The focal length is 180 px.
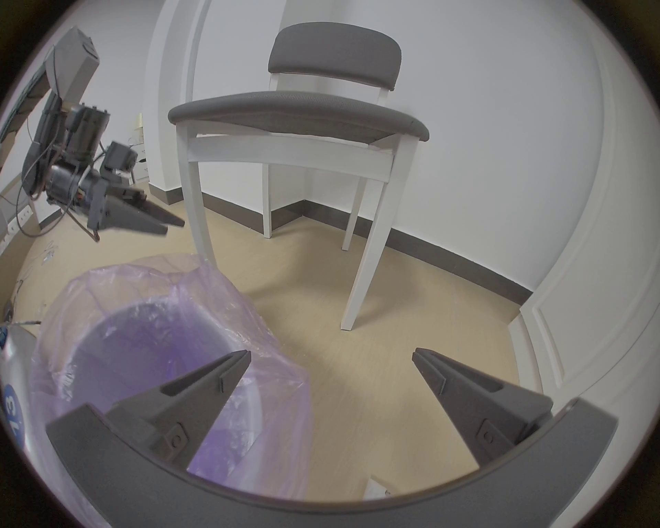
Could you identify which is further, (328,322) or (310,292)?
(310,292)

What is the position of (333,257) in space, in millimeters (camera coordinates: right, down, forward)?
(14, -27, 677)

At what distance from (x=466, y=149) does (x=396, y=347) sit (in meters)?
0.71

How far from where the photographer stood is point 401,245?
2.539 feet

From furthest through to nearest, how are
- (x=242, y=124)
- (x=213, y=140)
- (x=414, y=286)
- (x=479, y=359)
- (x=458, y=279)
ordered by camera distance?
(x=458, y=279)
(x=414, y=286)
(x=479, y=359)
(x=242, y=124)
(x=213, y=140)

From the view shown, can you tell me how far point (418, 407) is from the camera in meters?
0.29

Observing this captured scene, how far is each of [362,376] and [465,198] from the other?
703 millimetres

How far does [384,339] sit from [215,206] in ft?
3.22

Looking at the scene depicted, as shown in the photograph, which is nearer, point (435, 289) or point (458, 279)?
point (435, 289)

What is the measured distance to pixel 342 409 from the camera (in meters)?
0.28

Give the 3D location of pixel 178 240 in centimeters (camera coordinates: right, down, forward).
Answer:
(-64.6, -10.4, 61.4)

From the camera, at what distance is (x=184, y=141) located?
7.65 inches

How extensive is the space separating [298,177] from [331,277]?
1.656 feet

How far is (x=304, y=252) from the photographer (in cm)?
67.2

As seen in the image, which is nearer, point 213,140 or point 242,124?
point 213,140

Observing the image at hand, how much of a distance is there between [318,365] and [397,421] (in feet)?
0.66

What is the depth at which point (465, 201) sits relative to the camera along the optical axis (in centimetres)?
56.2

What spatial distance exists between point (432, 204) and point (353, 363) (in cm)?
64.4

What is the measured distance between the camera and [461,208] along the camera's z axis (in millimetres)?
582

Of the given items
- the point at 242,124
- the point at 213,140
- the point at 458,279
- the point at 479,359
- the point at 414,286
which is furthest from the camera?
the point at 458,279

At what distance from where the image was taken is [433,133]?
1.641 ft

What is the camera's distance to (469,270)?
0.67m

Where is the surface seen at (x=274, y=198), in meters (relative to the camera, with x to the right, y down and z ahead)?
(-0.224, -0.268, 0.681)
